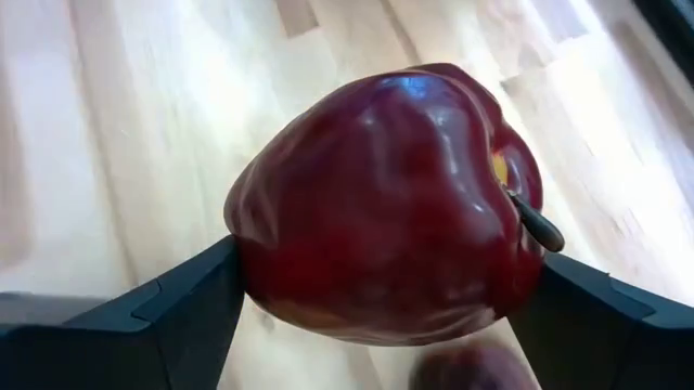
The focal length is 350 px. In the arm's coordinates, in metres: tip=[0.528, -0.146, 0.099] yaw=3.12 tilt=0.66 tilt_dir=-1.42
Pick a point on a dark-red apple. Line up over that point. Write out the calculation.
Dark-red apple: pixel (378, 206)
Where the gripper would land: (380, 254)
Gap right in the picture ≈ 0.002 m
Gap up in the picture ≈ 0.004 m
Picture right, in the arm's axes = (cos(yaw), sin(yaw)) = (cos(3.12), sin(3.12)) = (-1.000, 0.022)
Picture up, in the arm's axes = (-sin(yaw), cos(yaw)) = (-0.022, -1.000)
Move = gap right · picture right + gap up · picture up = 0.002 · (-1.000, 0.022) + 0.004 · (-0.022, -1.000) = (-0.002, -0.004) m
Target = tip + move = (0.528, -0.146) + (-0.002, -0.004) = (0.526, -0.150) m
Distance to move = √((-0.002)² + (-0.004)²) = 0.004 m
Lined up before the move (within 0.02 m)? 0.004 < 0.02, so yes
